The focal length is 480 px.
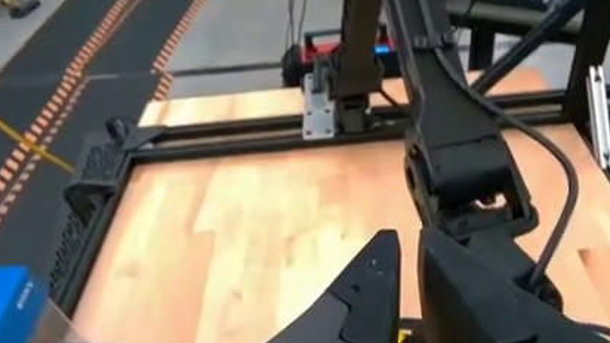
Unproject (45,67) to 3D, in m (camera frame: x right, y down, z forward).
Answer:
(-1.471, -0.598, 2.946)

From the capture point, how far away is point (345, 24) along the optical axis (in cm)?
56.0

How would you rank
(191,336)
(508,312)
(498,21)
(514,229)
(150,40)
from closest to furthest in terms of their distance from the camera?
1. (508,312)
2. (514,229)
3. (191,336)
4. (498,21)
5. (150,40)

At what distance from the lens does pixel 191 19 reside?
3.16 meters

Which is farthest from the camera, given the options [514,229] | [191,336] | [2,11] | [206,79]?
[2,11]

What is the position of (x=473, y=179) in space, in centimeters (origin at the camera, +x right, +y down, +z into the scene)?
(12.0, 0.6, 32.9)

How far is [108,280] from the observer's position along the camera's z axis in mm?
658

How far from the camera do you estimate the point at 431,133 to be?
0.34 meters

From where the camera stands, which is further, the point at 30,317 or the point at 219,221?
the point at 219,221

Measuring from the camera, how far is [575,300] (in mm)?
522

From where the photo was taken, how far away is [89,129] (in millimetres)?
2425

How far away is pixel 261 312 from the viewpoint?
1.914 feet

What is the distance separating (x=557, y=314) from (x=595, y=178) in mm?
708

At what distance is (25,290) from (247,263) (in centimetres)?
26.0

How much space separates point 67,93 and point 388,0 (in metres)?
2.67

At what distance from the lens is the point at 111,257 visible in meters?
0.69

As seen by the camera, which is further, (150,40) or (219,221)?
(150,40)

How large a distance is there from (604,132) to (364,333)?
0.75m

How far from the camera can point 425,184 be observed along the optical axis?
13.36 inches

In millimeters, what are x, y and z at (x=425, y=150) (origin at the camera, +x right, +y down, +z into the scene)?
(87, -15, 338)

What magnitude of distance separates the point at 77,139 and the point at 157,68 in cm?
62.9

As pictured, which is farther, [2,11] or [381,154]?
[2,11]

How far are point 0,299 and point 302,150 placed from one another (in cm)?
46.3
